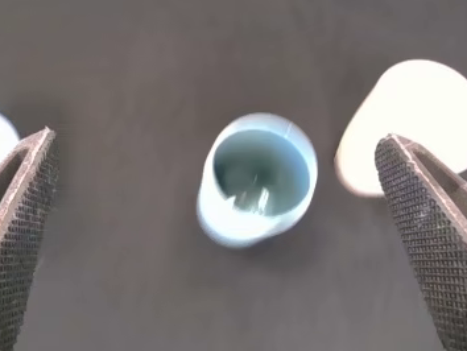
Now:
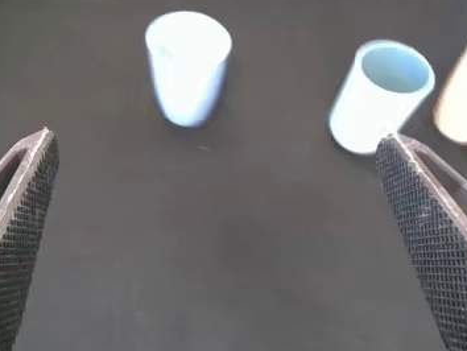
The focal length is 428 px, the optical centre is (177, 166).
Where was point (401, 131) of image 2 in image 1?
[294, 189]
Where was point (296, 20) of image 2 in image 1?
[153, 19]
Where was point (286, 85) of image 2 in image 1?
[144, 138]
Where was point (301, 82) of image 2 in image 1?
[163, 129]
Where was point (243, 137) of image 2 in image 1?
[90, 239]
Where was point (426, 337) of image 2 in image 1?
out of view
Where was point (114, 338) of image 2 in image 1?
out of view
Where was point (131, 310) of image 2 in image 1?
out of view
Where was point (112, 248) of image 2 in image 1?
out of view
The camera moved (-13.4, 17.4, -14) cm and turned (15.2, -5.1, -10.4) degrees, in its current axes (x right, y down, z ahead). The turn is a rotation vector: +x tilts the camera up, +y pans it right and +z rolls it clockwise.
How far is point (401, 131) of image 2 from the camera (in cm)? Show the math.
In image 1: (294, 189)
Lens distortion: small
With the camera's turn undone = (294, 189) rotated by (-15.2, 5.1, 10.4) degrees = (327, 336)
Disparity in y = 336 - 131 = 205 px
Pixels from centre = 336 - 166 = 170 px
Depth = (focal length × move down - pixels from centre × move ahead) / disparity = (428 × 17.4 - 170 × (-14)) / 205 = (7447.2 - (-2380)) / 205 = 9827.2 / 205 = 47.9 cm
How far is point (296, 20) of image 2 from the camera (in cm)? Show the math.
In image 1: (153, 19)
Lens distortion: small
With the camera's turn undone = (153, 19) rotated by (-15.2, 5.1, 10.4) degrees = (207, 139)
Disparity in y = 139 - 20 = 119 px
Pixels from centre = 139 - 166 = -27 px
Depth = (focal length × move down - pixels from centre × move ahead) / disparity = (428 × 17.4 - (-27) × (-14)) / 119 = (7447.2 - 378) / 119 = 7069.2 / 119 = 59.4 cm
